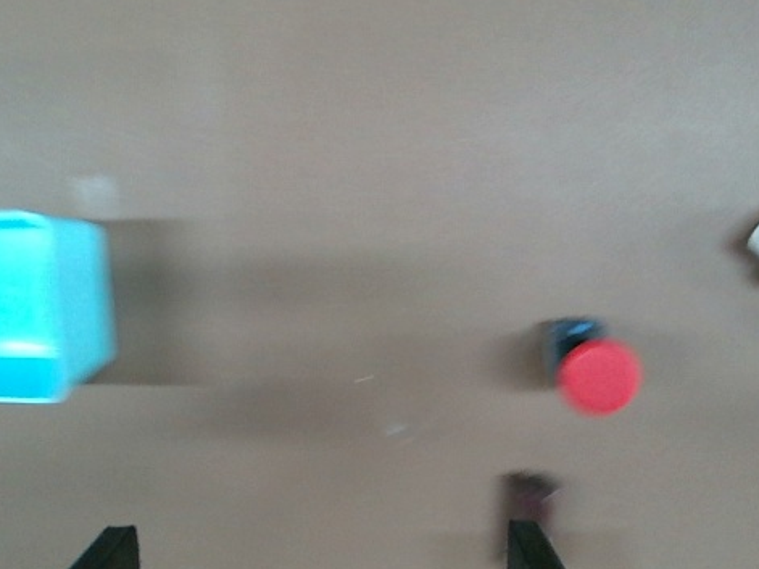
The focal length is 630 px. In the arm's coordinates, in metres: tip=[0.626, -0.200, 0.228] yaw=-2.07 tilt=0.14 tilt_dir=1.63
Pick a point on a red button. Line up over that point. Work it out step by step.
Red button: at (598, 374)
Going straight down, the gripper lands at: (395, 338)
Gap right in the picture ≈ 0.109 m
Gap up in the picture ≈ -0.001 m
Picture right, in the arm's axes = (cos(yaw), sin(yaw)) = (cos(-2.07), sin(-2.07)) = (-0.479, -0.878)
Picture up, in the arm's axes = (-sin(yaw), cos(yaw)) = (0.878, -0.479)
Move = gap right × picture right + gap up × picture up = 0.109 × (-0.479, -0.878) + (-0.001) × (0.878, -0.479) = (-0.053, -0.095) m
New position = tip + move = (0.626, -0.200) + (-0.053, -0.095) = (0.573, -0.295) m
Distance to move = √((-0.053)² + (-0.095)²) = 0.109 m
Lined up before moving (within 0.02 m)? 0.109 ≥ 0.02, so no
